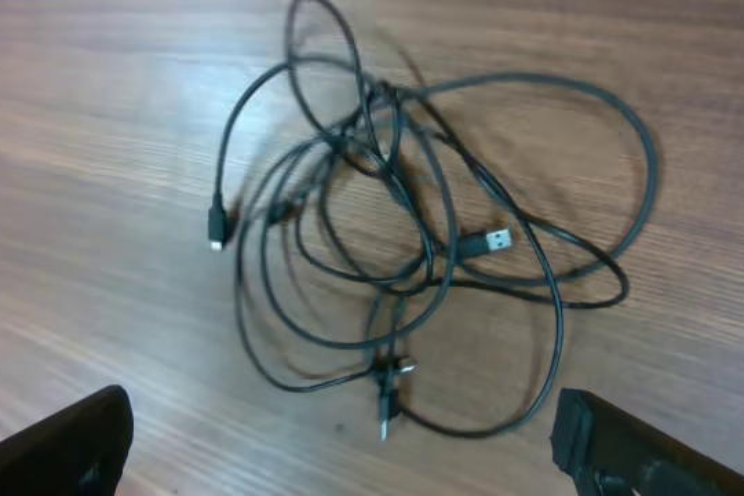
Held up as a printed transparency and seen from its printed side, which side of the silver USB plug at (496, 243) would the smaller plug at (215, 234) be on, right or left?
(a) right (b) left
=> b
Sweeping the silver USB plug at (496, 243) closer to the smaller plug at (215, 234): fingers go on which side of the silver USB plug at (496, 243), right or left, in the camera view?
(a) left (b) right
=> b
